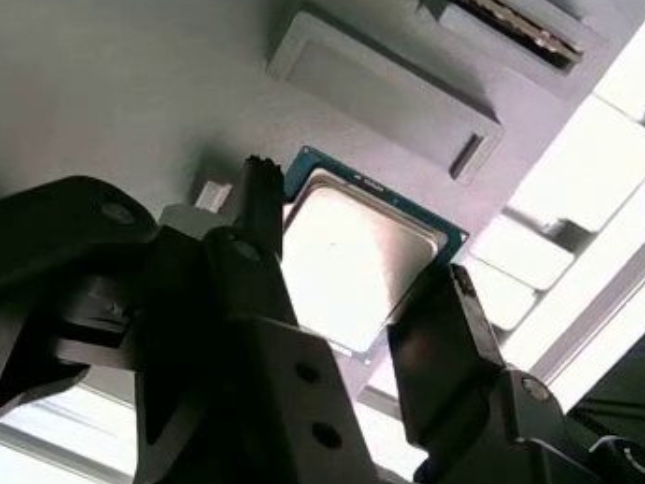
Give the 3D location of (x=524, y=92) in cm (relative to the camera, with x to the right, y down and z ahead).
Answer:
(5.1, -3.7, 19.1)

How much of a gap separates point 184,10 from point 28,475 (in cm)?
18.0

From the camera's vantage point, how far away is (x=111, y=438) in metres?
0.256

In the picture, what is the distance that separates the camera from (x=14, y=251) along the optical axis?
90 millimetres

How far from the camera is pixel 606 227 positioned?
0.713ft

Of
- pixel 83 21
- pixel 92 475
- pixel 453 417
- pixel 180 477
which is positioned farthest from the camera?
pixel 92 475

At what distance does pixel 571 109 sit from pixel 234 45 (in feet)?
0.284

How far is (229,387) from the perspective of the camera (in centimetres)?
8.7

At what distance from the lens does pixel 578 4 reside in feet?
0.595

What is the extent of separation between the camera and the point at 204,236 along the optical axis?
11.4 centimetres

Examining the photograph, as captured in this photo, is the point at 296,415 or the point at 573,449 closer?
the point at 296,415

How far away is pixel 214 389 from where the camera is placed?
3.56 inches

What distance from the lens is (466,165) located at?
188 millimetres

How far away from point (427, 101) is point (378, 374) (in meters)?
0.096

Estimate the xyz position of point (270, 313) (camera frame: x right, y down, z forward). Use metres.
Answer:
(-0.007, 0.010, 0.099)

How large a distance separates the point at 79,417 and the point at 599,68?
0.645 feet

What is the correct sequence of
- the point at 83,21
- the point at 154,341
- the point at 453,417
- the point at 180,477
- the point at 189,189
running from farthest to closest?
the point at 189,189, the point at 83,21, the point at 453,417, the point at 154,341, the point at 180,477

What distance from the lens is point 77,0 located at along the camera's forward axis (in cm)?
18.0

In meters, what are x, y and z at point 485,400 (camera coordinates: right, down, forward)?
(0.027, 0.027, 0.123)

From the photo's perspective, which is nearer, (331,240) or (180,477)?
(180,477)

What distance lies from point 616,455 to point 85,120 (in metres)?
0.149

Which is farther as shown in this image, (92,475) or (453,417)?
(92,475)
